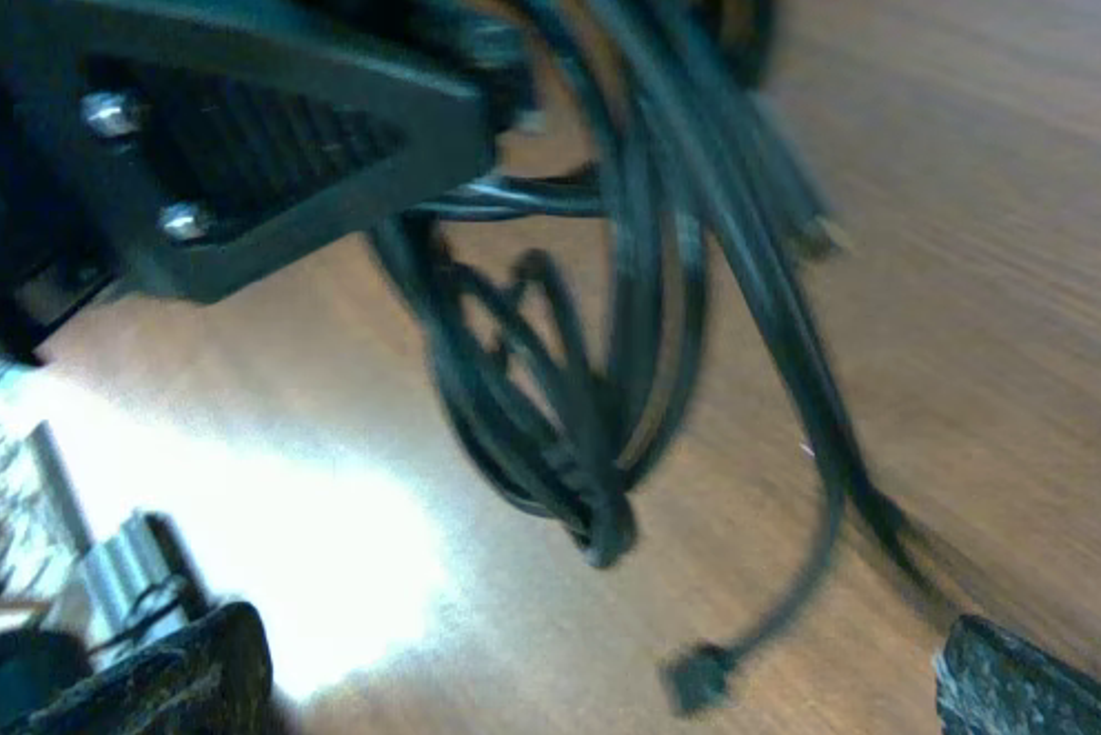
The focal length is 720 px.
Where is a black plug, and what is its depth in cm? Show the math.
Pixel: (693, 676)
Edge pixels: (668, 690), (733, 667)
Apparent size = √((733 - 668)² + (690 - 667)²) = 69 px
True size ≈ 3.6 cm
Distance from the camera = focal length × true size / apparent size = 720 × 3.6 / 69 = 37.6 cm
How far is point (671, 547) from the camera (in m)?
0.41
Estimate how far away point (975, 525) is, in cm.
35.2
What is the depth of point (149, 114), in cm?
12.0
